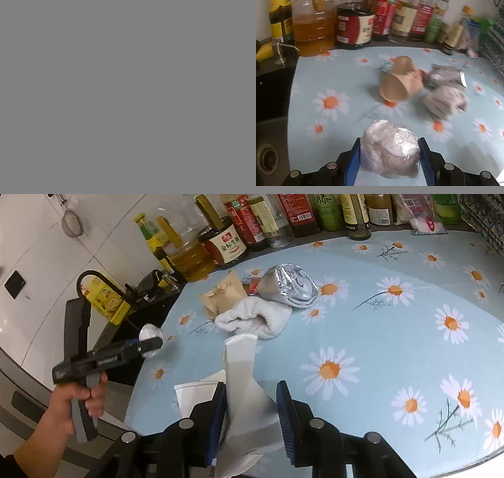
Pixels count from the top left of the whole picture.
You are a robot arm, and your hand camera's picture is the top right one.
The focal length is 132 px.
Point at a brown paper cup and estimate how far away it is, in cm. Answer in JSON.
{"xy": [400, 85], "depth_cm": 19.7}
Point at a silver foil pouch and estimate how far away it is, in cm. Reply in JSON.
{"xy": [447, 73], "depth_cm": 24.2}
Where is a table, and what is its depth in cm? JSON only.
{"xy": [340, 77], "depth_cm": 24.5}
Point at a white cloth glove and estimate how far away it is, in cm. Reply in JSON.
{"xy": [445, 101], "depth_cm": 19.5}
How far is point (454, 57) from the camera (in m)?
0.42
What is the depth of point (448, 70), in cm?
24.5
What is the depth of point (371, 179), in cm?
15.7
